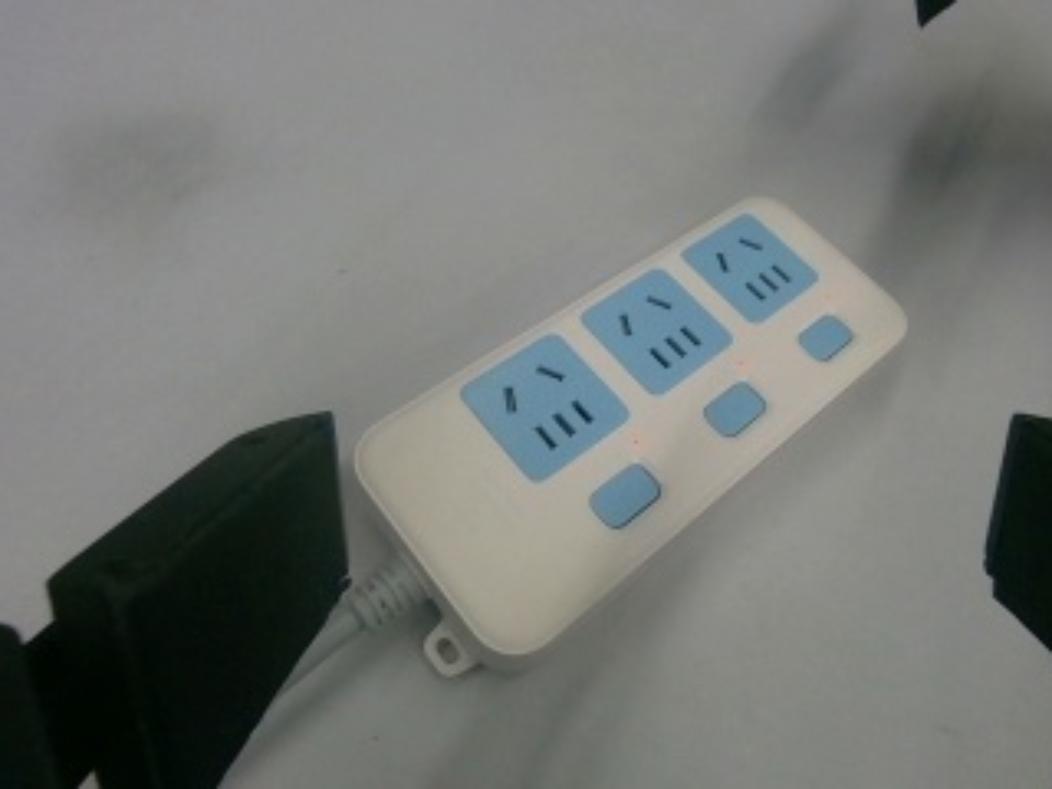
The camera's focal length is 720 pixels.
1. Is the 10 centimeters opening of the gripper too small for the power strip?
no
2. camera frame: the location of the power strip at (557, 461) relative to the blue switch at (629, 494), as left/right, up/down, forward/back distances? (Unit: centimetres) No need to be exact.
left: 2, up: 1 and forward: 0
